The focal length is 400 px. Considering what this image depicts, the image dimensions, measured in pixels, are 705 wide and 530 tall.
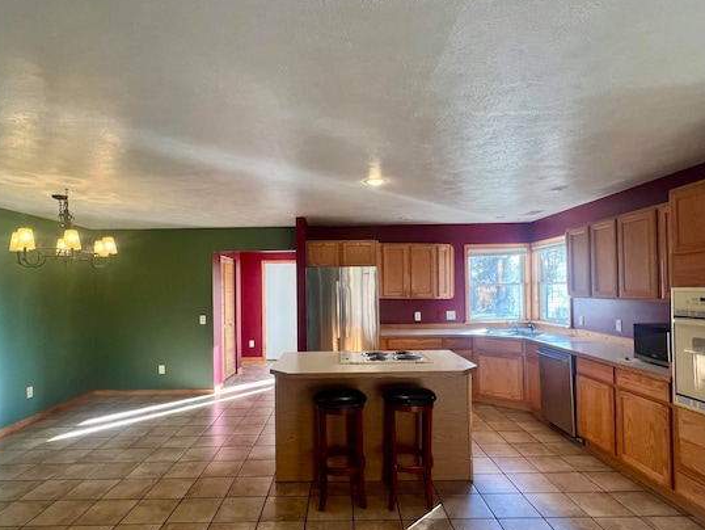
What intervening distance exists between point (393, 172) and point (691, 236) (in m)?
1.91

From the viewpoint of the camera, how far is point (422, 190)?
3.64m

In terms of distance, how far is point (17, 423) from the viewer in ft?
13.4

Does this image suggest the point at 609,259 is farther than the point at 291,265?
No

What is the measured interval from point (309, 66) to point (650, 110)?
175 centimetres

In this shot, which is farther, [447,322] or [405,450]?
[447,322]

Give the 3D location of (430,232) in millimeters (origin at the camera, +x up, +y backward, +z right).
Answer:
(435, -5624, 1072)

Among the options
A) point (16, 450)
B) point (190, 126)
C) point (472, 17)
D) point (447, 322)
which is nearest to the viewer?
point (472, 17)

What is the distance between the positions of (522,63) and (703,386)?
2.17 m

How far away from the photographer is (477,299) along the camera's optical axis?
5.63 meters

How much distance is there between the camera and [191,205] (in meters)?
4.02

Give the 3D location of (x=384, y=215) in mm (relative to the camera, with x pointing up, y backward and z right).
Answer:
(579, -4840, 376)

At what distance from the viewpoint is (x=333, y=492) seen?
2814 mm

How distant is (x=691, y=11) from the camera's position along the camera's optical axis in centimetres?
135

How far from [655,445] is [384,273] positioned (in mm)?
3328

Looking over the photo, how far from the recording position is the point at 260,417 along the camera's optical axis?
446 cm

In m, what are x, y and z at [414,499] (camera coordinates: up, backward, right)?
(-1.63, -2.73, 0.43)

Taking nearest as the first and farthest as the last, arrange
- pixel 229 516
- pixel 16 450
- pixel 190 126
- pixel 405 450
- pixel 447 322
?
pixel 190 126 → pixel 229 516 → pixel 405 450 → pixel 16 450 → pixel 447 322

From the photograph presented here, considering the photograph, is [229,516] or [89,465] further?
[89,465]

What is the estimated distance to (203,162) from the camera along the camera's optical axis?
2.68 meters

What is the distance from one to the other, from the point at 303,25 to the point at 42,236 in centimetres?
470

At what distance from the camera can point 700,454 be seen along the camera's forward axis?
2395 mm

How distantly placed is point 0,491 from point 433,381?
3311mm
